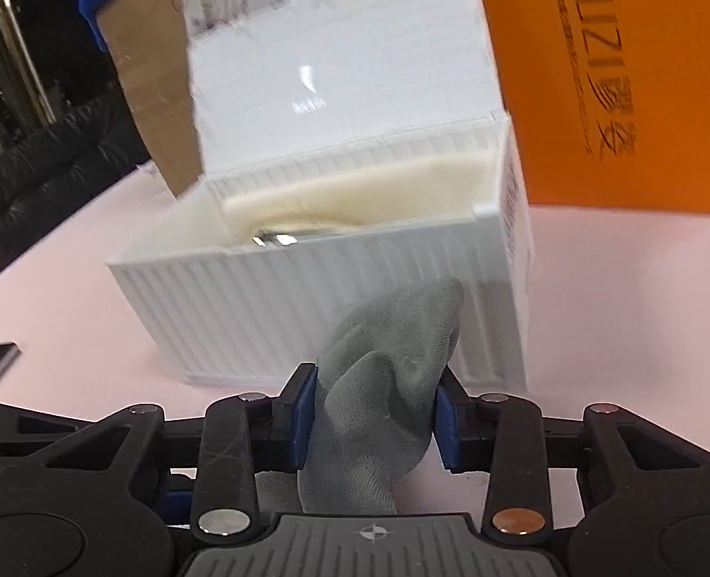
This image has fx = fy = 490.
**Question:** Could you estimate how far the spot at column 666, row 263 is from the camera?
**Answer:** 24.9 centimetres

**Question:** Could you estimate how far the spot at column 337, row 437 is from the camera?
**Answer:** 12.3 centimetres

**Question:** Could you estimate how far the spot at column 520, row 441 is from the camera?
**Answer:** 8.2 centimetres

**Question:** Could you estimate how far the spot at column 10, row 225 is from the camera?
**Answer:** 161.6 centimetres

